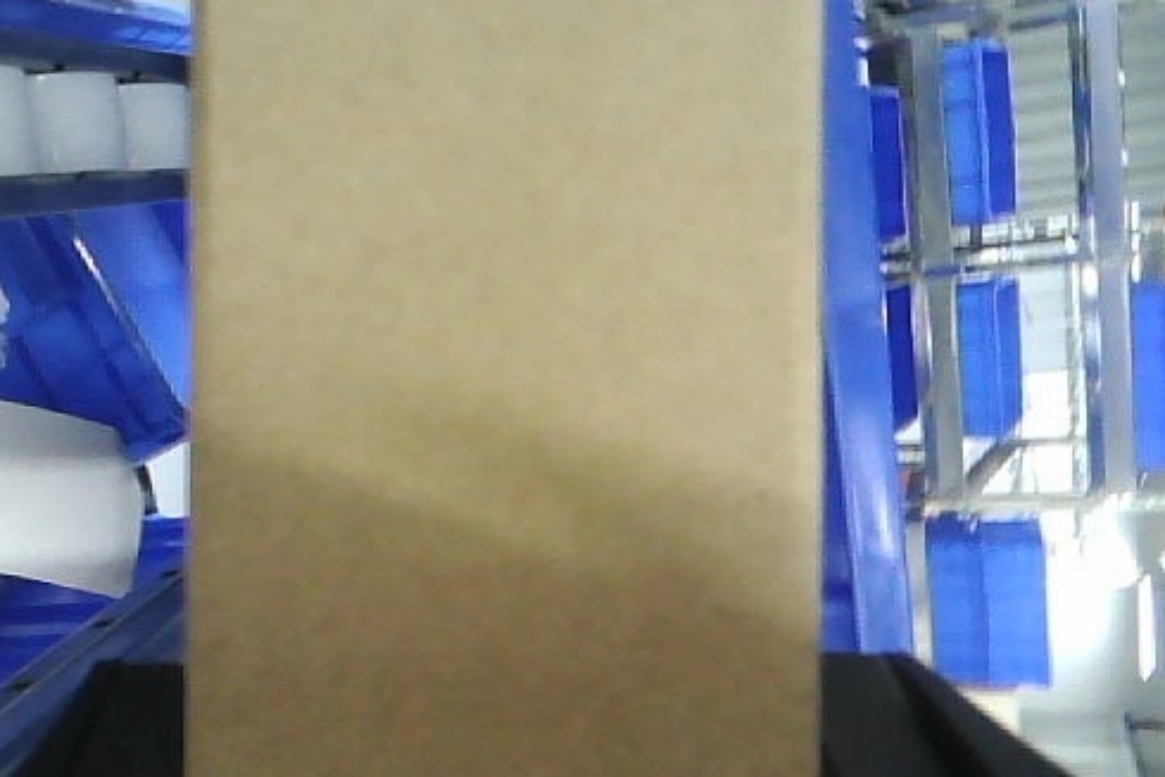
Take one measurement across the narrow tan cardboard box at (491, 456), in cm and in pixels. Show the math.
Actual size ≈ 4.9 cm
Opposite edges: (196, 456), (816, 456)
Size in pixels = 816 − 196 = 620 px
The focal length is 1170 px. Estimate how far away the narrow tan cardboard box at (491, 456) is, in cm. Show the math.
Distance from the camera = focal length × actual size ÷ size in pixels = 1170 × 4.9 ÷ 620 = 9.2 cm
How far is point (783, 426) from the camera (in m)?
0.091
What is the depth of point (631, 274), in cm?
9.1
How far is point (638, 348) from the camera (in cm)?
9.1
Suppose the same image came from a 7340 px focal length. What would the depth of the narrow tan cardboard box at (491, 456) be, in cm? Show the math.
Distance from the camera = focal length × actual size ÷ size in pixels = 7340 × 4.9 ÷ 620 = 58.0 cm
